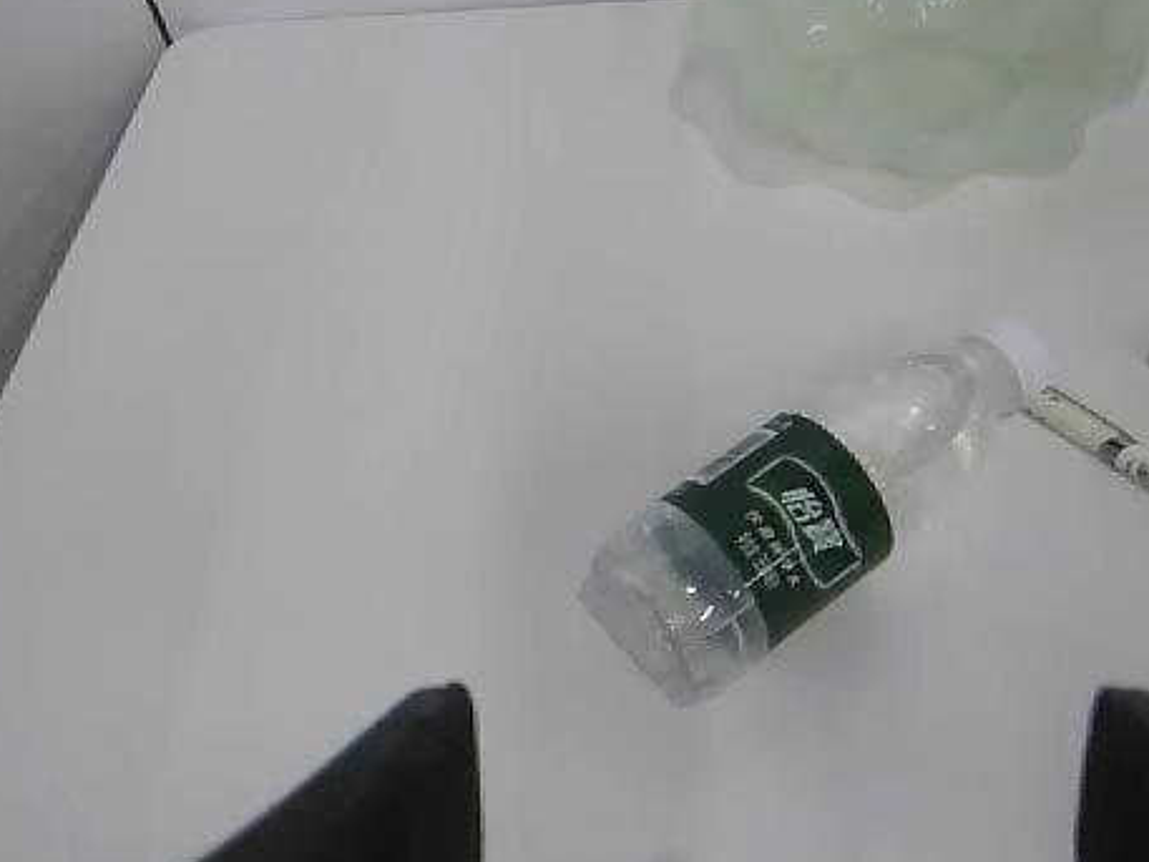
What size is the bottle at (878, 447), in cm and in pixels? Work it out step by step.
True size ≈ 17.9 cm
Endpoints: (622, 646), (1030, 331)
Apparent size = √((1030 − 622)² + (646 − 331)²) = 515 px
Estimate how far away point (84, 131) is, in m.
0.633
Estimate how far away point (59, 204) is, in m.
0.625
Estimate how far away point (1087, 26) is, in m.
0.582
